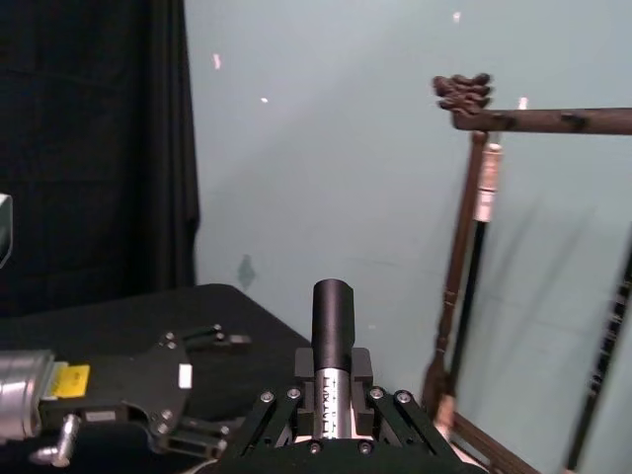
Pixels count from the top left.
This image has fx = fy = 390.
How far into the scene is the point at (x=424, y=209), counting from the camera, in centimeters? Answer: The camera is 44.5 cm from the point at (x=424, y=209).
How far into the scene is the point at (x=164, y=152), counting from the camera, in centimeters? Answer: The camera is 82.2 cm from the point at (x=164, y=152).
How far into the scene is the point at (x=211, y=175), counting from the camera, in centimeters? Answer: The camera is 83.0 cm from the point at (x=211, y=175).
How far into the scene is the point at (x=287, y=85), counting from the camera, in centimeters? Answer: The camera is 60.7 cm from the point at (x=287, y=85).
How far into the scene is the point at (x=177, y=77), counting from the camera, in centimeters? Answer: The camera is 82.6 cm from the point at (x=177, y=77).
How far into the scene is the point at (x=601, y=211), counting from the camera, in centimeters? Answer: The camera is 31.0 cm from the point at (x=601, y=211).
